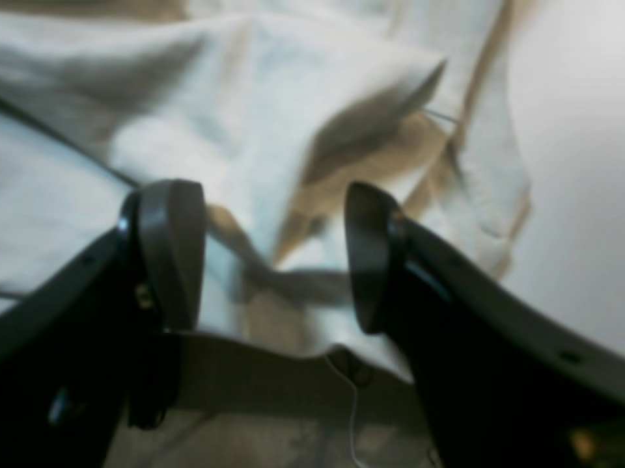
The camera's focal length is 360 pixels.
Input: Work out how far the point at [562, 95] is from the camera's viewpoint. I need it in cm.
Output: approx. 17.2 cm
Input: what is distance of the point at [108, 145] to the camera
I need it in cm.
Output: approx. 12.2 cm
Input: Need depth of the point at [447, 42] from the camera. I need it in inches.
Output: approx. 6.2 in
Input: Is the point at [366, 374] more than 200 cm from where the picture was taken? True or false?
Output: false
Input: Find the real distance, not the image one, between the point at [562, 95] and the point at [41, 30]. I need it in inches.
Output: approx. 8.6 in
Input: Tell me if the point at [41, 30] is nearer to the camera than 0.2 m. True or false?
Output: true
